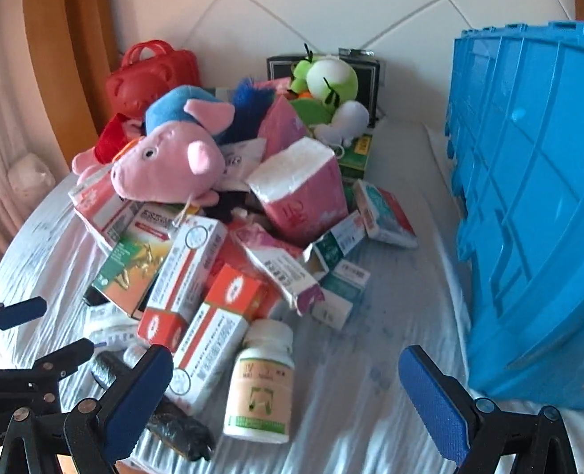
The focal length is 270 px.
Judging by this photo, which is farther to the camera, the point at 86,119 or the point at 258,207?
the point at 86,119

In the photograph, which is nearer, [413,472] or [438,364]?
[413,472]

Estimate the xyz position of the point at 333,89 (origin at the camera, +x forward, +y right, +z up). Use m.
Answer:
(0.423, 0.071, 0.257)

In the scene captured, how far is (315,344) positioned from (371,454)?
11.5 cm

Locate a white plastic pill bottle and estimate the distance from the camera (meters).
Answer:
(263, 390), 0.170 meters

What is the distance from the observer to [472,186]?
211 mm

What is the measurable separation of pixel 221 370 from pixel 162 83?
2.358ft

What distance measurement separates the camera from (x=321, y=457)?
165 mm

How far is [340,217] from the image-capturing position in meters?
0.31

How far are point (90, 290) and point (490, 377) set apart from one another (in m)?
0.43

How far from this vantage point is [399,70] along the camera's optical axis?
60.4 cm

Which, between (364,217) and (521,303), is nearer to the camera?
(521,303)

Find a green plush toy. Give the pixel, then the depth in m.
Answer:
(330, 81), 0.421 m

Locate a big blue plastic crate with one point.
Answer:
(554, 212)

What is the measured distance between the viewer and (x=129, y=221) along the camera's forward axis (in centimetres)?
28.4

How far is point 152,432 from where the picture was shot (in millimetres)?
158

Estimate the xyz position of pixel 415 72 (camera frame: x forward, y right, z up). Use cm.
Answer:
(59.5, 33.1, 45.7)

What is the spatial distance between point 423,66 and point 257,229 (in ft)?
2.23

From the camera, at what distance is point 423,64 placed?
57.3cm

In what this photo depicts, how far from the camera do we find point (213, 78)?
0.71m
